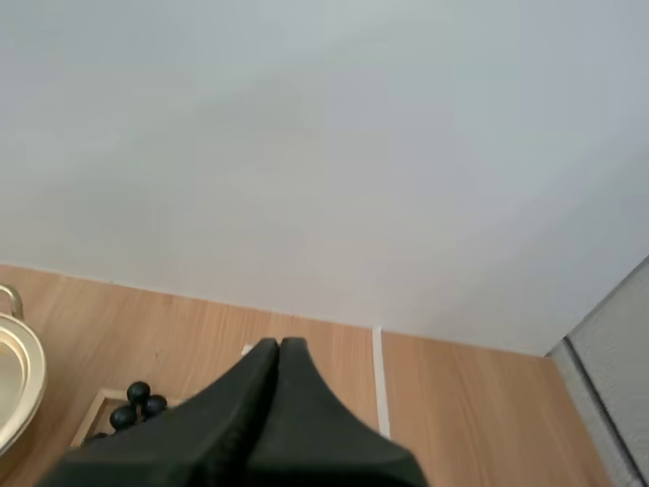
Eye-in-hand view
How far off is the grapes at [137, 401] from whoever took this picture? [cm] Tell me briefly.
The distance between the lens and the grapes at [137, 401] is 36.2 cm.
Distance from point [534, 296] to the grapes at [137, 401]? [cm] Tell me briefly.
The grapes at [137, 401] and point [534, 296] are 46.4 cm apart.
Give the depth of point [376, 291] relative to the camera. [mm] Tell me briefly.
From the viewpoint of this photo, point [376, 291] is 495 mm away.
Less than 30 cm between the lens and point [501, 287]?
nope
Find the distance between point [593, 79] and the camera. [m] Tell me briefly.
From the viewpoint of this photo, point [593, 79] is 0.315 m away.
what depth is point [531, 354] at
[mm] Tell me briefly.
The range from the camera to point [531, 354] is 567 mm.
